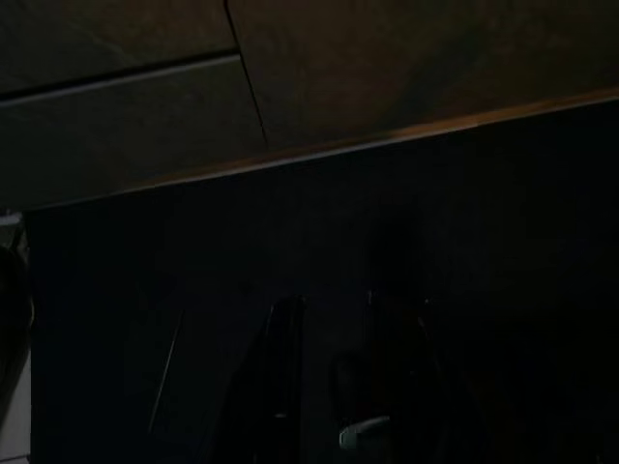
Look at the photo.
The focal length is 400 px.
From the lens, point (374, 18) is about 36 centimeters away.
In this image, the depth of point (257, 94) is roughly 45 centimeters.
The range from the camera to point (352, 46) is 40 centimeters.
The distance of point (486, 113) from point (352, 46) is about 36 centimeters.
